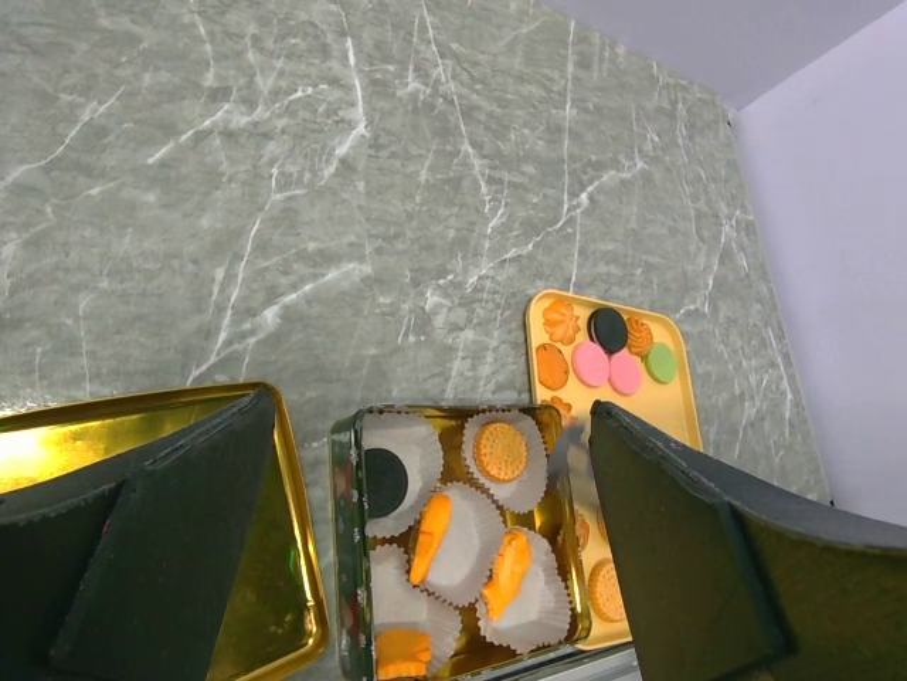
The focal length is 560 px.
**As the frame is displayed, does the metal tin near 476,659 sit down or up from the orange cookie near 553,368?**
Down

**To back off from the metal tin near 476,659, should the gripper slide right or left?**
Left

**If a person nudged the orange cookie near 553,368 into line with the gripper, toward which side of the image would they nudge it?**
Left

